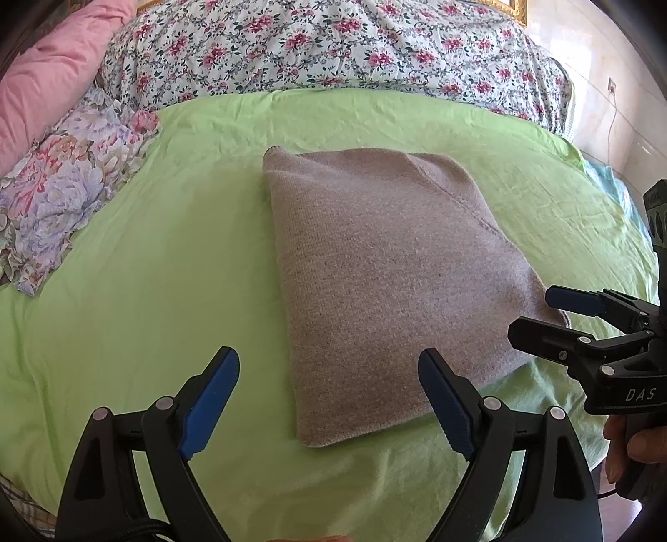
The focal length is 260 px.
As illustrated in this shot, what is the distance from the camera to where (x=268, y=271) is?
0.750 ft

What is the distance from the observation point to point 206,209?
0.297 meters

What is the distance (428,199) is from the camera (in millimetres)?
239

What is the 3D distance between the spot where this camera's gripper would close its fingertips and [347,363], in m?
0.028

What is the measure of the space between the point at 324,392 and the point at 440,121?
1.925ft

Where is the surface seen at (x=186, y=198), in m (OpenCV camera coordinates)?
(-0.210, -0.115, 0.318)

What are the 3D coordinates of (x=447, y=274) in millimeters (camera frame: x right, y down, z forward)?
(89, -3, 182)

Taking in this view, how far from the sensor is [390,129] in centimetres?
45.7

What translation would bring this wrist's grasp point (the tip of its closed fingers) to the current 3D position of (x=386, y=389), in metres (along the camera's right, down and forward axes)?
(0.033, 0.031, 0.008)

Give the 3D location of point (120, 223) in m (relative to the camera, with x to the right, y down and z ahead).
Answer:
(-0.329, -0.085, 0.295)

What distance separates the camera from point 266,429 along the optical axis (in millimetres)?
141

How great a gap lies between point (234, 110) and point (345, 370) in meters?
0.540

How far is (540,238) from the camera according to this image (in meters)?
0.264

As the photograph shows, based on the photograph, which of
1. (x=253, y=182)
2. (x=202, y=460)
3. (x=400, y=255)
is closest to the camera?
(x=202, y=460)

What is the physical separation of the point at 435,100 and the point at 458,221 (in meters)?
0.482

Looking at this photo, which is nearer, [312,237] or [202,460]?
[202,460]

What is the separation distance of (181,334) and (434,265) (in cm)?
21.3

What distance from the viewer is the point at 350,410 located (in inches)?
5.23

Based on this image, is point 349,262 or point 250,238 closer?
point 349,262

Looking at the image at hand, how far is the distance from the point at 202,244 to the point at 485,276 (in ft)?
0.914

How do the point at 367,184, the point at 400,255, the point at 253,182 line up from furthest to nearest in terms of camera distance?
the point at 253,182
the point at 367,184
the point at 400,255

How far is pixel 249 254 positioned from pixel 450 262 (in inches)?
7.24

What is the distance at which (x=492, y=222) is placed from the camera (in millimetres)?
224

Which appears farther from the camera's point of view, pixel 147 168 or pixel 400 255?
pixel 147 168

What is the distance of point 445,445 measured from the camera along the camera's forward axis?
13.1 centimetres

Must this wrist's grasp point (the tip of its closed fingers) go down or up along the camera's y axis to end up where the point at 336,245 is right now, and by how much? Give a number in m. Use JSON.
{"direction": "up", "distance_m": 0.060}

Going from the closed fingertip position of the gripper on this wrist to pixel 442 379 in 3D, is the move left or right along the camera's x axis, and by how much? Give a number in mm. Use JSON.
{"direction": "right", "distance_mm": 41}
